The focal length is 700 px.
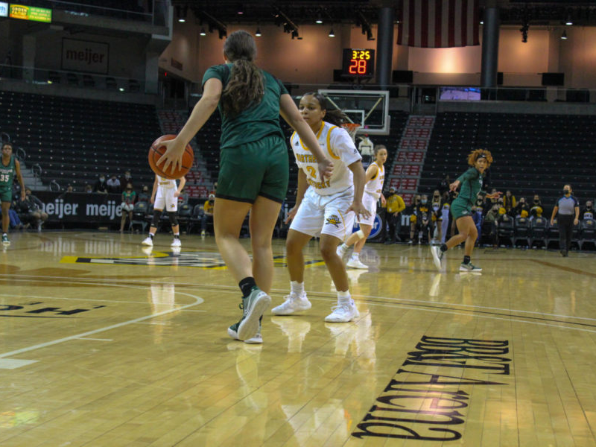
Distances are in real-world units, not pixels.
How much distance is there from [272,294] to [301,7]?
99.5 ft

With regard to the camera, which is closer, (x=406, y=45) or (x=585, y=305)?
(x=585, y=305)

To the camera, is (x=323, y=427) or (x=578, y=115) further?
(x=578, y=115)

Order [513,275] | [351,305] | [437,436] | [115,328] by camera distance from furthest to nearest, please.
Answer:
[513,275] → [351,305] → [115,328] → [437,436]

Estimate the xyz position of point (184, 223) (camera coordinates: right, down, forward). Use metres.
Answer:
(-3.53, 0.01, 21.78)

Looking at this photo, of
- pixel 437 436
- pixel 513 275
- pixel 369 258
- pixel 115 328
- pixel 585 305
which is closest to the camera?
pixel 437 436

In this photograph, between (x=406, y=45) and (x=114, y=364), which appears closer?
(x=114, y=364)

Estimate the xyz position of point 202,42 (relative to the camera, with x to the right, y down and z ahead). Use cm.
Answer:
(-537, -1017, 3931)

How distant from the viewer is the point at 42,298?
582 cm

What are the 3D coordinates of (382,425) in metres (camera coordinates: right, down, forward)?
(0.31, 0.74, 2.58)

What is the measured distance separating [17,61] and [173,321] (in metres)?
29.8

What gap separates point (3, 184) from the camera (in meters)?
12.3

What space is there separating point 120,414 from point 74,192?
65.4 ft

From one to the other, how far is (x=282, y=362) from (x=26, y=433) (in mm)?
1532

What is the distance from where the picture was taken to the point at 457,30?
100 feet

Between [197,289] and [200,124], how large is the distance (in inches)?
131

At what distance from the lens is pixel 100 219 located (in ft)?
71.4

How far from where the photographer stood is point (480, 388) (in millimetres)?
3212

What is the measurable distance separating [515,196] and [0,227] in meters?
16.3

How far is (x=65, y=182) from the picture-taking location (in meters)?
23.9

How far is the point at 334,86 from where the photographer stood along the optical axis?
3038 cm

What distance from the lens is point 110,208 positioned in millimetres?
22000

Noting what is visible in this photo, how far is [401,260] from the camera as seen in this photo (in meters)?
12.9
